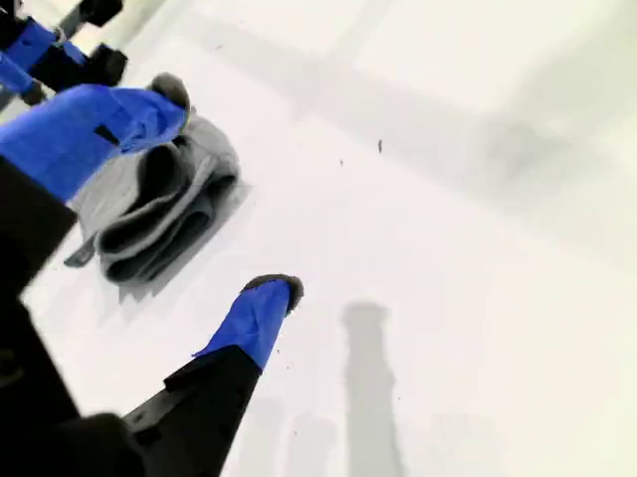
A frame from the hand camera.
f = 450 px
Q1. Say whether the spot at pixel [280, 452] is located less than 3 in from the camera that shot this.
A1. No

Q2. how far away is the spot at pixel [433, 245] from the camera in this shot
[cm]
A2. 17.5 cm or so.

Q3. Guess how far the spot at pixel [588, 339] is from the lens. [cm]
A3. Maybe 13.0 cm.

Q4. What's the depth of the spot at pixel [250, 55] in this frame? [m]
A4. 0.360 m from the camera.

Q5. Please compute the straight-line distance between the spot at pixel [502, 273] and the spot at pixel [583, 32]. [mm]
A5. It comes to 108 mm.

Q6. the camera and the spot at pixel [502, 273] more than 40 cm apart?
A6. No

